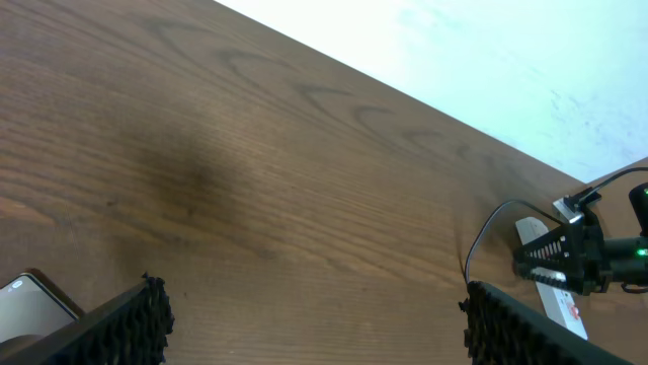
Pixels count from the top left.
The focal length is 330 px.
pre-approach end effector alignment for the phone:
189 millimeters to the left, 97 millimeters down.
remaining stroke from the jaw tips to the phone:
82 millimeters.
